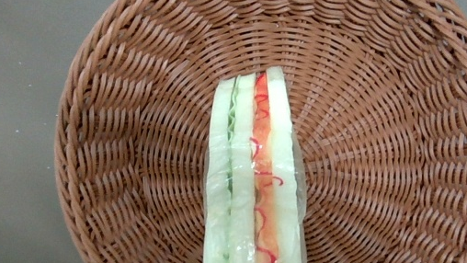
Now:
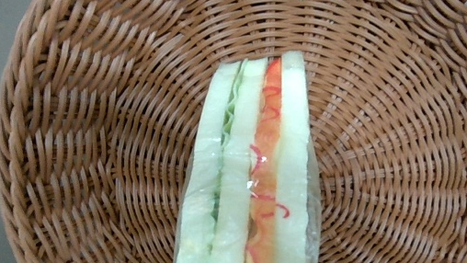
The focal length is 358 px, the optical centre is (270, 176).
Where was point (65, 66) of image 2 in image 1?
[104, 92]
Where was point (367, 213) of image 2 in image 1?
[343, 188]
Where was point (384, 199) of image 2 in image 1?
[355, 175]
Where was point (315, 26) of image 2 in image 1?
[290, 46]
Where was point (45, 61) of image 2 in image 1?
[90, 89]
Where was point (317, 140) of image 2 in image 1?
[299, 133]
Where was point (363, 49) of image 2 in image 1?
[328, 60]
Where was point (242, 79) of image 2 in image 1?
[238, 91]
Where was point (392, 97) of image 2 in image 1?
[354, 95]
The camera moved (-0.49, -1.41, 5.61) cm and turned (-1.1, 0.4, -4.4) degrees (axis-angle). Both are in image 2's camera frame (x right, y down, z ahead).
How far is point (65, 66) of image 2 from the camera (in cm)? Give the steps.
Same point in image 1: (104, 92)
Lens distortion: small
Without the rotation = (104, 92) rotated by (1.1, -0.4, 4.4) degrees = (107, 72)
Shift in x = 107 - 65 = 42 px
Pixels from centre = 107 - 270 = -163 px
Depth = (focal length · move right - pixels from centre · move ahead) / shift = (358 · (-0.49) - (-163) · 5.61) / 42 = (-175.42 - (-914.43)) / 42 = 739.01 / 42 = 17.6 cm
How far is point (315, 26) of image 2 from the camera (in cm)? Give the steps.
Same point in image 1: (290, 46)
Lens distortion: small
Without the rotation = (290, 46) rotated by (1.1, -0.4, 4.4) degrees = (298, 40)
Shift in x = 298 - 315 = -17 px
Pixels from centre = 298 - 270 = 28 px
Depth = (focal length · move right - pixels from centre · move ahead) / shift = (358 · (-0.49) - 28 · 5.61) / (-17) = (-175.42 - 157.08) / (-17) = -332.5 / (-17) = 19.6 cm
